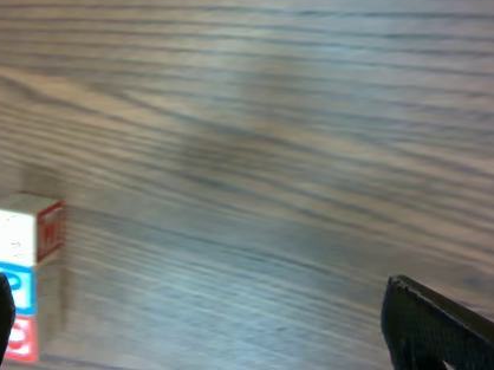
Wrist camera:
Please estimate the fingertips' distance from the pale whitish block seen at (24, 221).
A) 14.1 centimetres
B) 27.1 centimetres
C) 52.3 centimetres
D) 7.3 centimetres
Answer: A
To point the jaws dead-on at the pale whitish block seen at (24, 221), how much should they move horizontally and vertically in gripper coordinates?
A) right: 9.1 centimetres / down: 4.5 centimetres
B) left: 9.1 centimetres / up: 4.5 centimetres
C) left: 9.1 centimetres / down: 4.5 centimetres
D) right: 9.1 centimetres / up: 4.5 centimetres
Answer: C
